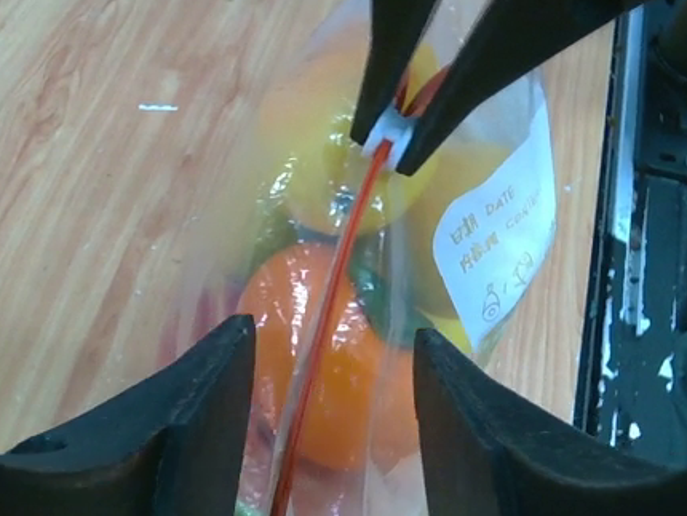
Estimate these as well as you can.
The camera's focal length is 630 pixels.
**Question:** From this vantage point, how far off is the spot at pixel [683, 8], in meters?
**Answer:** 0.402 meters

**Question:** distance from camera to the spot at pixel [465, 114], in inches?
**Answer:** 5.4 inches

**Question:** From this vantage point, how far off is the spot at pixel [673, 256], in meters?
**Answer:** 0.382 meters

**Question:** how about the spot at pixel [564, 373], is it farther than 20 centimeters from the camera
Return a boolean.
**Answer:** true

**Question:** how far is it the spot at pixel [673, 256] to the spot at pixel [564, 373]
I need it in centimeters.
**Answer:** 10.7 centimeters

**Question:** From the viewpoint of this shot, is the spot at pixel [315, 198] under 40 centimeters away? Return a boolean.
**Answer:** true

